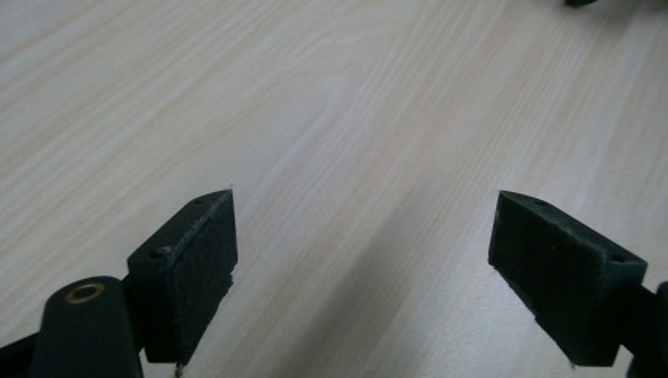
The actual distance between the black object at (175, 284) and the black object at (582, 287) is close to 94 millimetres.
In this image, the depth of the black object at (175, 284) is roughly 78 millimetres.
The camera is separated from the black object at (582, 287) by 79 millimetres.
